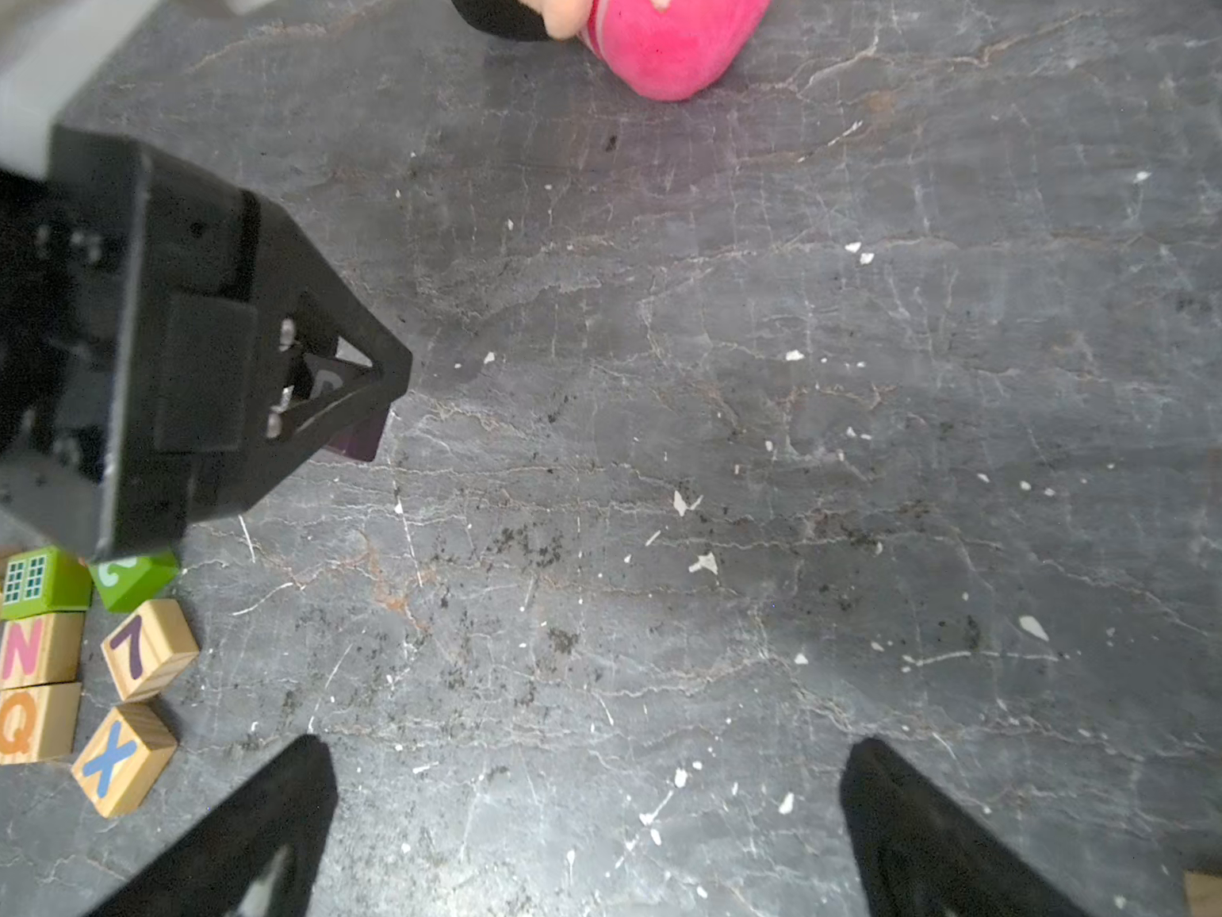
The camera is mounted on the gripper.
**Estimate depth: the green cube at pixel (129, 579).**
Roughly 9.7 inches.

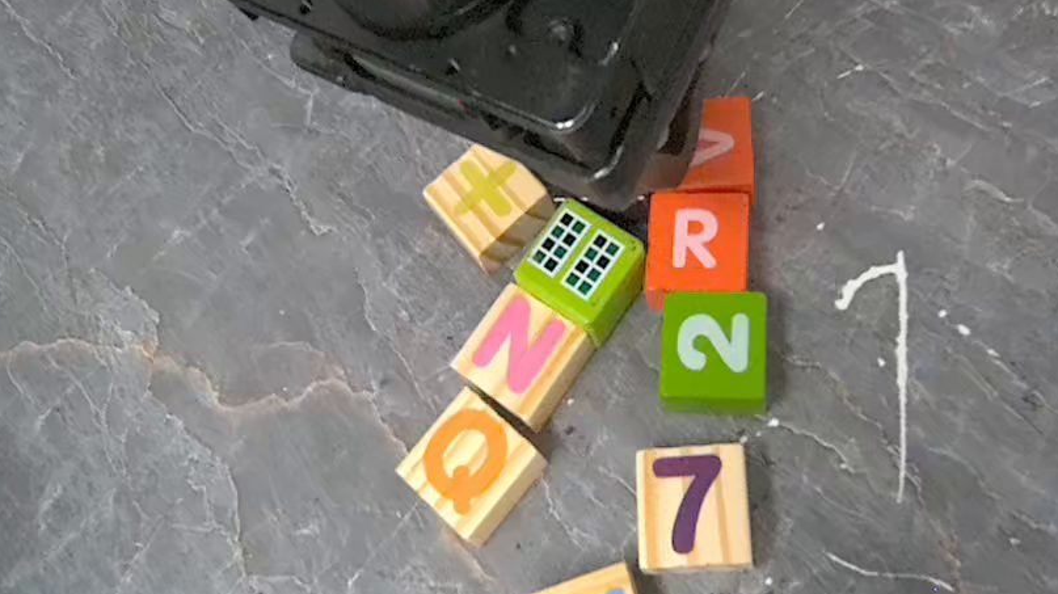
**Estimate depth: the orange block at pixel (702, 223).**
Roughly 10.1 inches.

